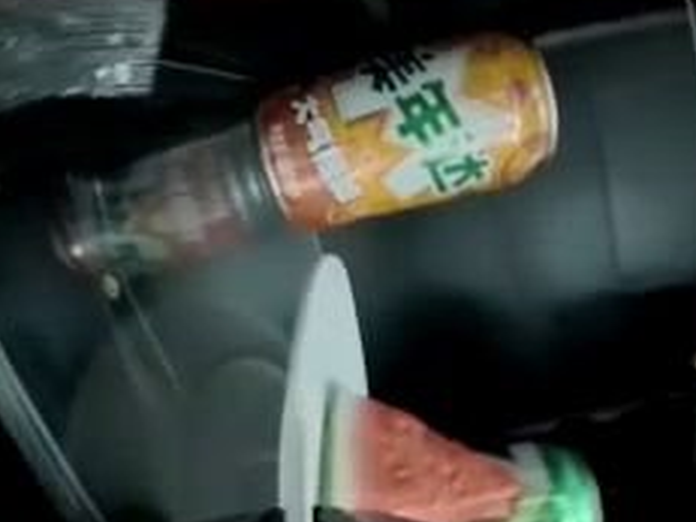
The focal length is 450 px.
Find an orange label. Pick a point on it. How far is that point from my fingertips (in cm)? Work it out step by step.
Where the fingertips would meet: at (338, 501), depth ≈ 11.0 cm
Orange label: at (450, 119), depth ≈ 15.6 cm
Forward = object depth − fingertip depth = 15.6 − 11.0 = 4.6 cm
Right of the fingertips ≈ 4.4 cm
Down from the fingertips ≈ -11.6 cm
Total distance = √(forward² + right² + down²) = √(4.6² + 4.4² + (-11.6)²) = 13.2 cm
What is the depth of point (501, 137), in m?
0.156
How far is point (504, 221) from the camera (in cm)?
27.6
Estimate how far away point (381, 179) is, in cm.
17.2
